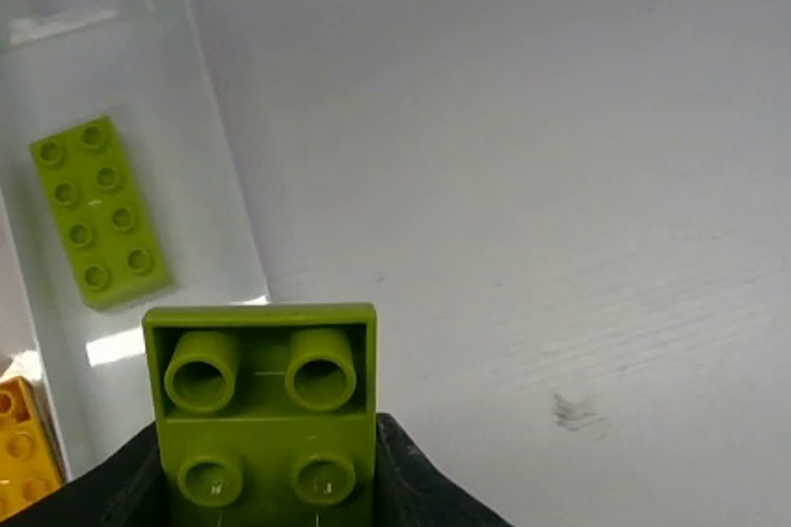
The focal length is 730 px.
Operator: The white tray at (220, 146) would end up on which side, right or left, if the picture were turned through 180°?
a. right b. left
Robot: a
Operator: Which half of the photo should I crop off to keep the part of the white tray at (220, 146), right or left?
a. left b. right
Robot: b
